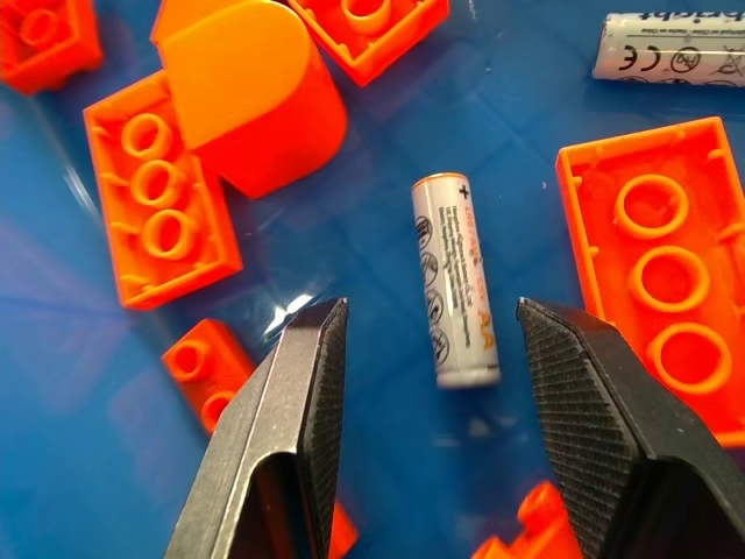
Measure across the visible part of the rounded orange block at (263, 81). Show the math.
Real span ≈ 3.7 cm
Opposite edges: (174, 111), (322, 62)
Span in the image = sqrt((322 - 174)^2 + (111 - 62)^2) = 156 px
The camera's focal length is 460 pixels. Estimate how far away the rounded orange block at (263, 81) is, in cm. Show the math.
Depth = focal length * real span / span in the image = 460 * 3.7 / 156 = 10.9 cm
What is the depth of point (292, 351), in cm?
7.5
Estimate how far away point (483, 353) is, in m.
0.103
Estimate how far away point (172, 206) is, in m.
0.122
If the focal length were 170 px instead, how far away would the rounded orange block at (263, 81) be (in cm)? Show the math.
Depth = focal length * real span / span in the image = 170 * 3.7 / 156 = 4.0 cm
